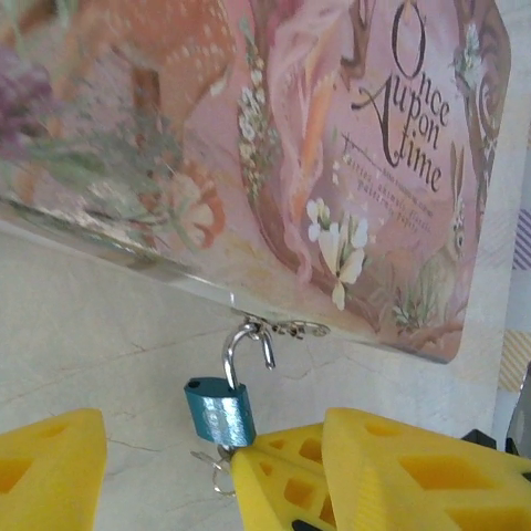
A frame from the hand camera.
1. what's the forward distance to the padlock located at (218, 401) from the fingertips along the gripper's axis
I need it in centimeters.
Approximately 5.5 centimeters.
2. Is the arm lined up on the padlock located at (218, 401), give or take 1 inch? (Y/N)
N.
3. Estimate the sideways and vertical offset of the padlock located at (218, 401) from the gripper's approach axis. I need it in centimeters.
0.2 centimeters to the right, 4.3 centimeters down.
